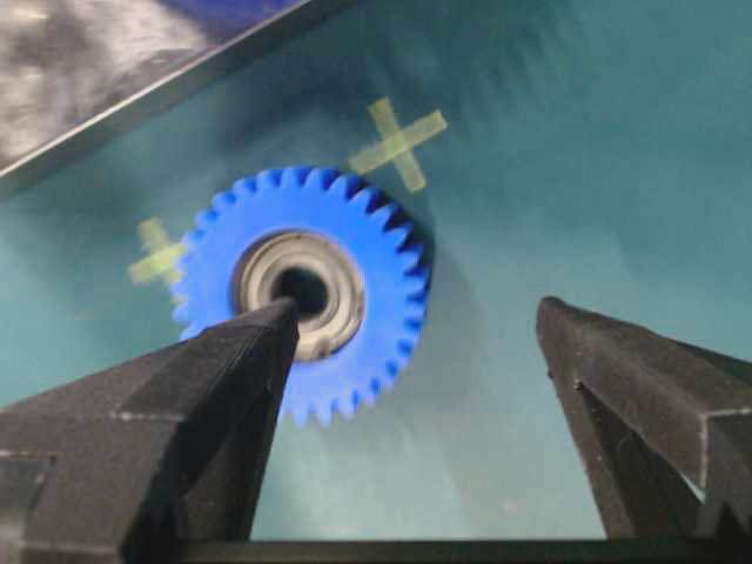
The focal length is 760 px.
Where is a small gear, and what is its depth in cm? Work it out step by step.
Pixel: (307, 234)
Endpoints: (211, 207), (405, 364)
Size in the image = √((405 - 211)² + (364 - 207)²) = 250 px
Physical size ≈ 6.1 cm
Depth = focal length × physical size / size in the image = 760 × 6.1 / 250 = 18.5 cm
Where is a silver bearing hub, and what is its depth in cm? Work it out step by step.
Pixel: (299, 264)
Endpoints: (249, 248), (354, 332)
Size in the image = √((354 - 249)² + (332 - 248)²) = 134 px
Physical size ≈ 3.3 cm
Depth = focal length × physical size / size in the image = 760 × 3.3 / 134 = 18.7 cm
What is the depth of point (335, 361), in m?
0.185
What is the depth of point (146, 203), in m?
0.202
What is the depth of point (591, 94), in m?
0.182
